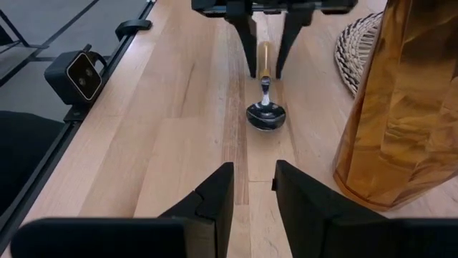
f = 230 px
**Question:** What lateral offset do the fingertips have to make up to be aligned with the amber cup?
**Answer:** Right: 0.092 m.

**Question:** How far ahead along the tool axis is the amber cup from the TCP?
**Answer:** 0.030 m.

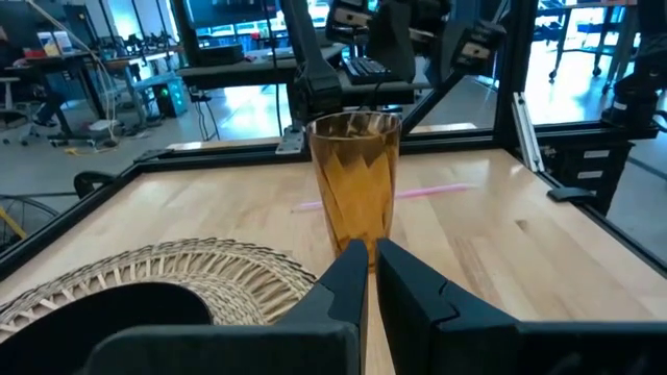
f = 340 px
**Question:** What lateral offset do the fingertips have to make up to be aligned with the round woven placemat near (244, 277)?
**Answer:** Left: 0.111 m.

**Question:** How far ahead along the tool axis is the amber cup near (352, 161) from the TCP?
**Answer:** 0.194 m.

